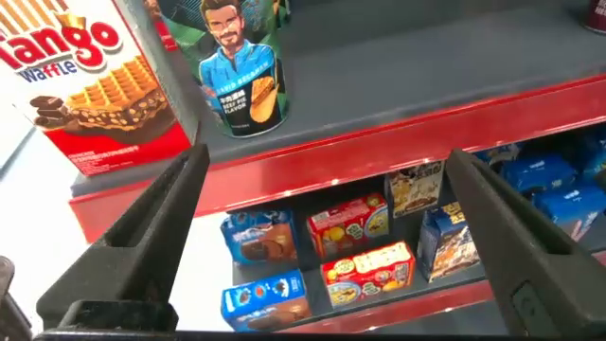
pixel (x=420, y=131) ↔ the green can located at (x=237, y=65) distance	15 centimetres
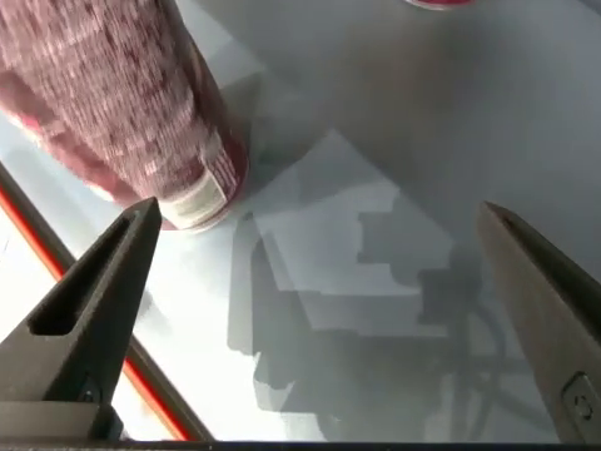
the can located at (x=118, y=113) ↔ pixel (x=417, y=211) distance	16 centimetres
